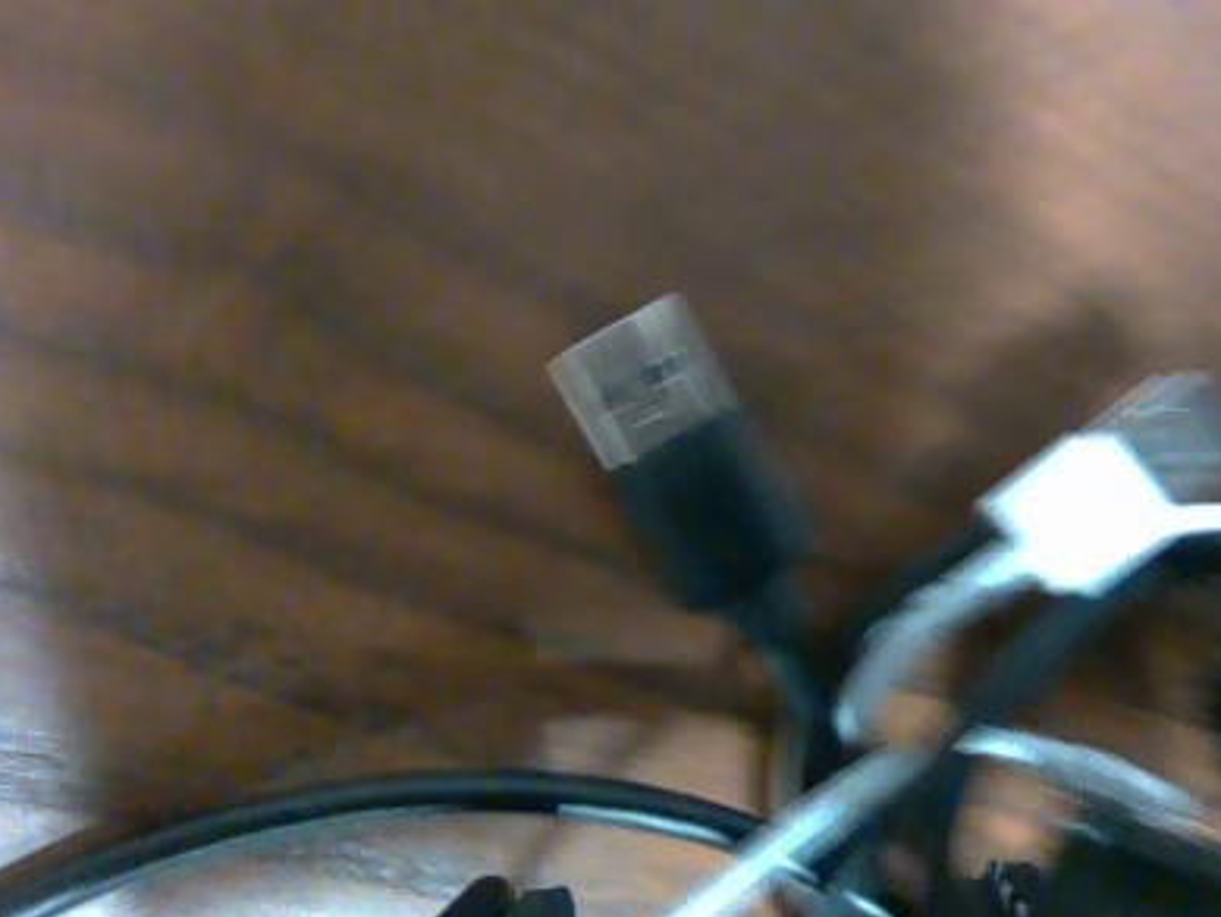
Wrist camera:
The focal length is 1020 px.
(1) Can u tell how long the black USB plug is
a) 3.3 cm
b) 1.7 cm
Solution: a
(2) Determine the physical width of the black USB plug.
a) 3.2 cm
b) 1.5 cm
Solution: b
(3) What's the camera's distance to the black USB plug?
a) 32.8 cm
b) 6.2 cm
c) 10.8 cm
d) 18.9 cm
Solution: c
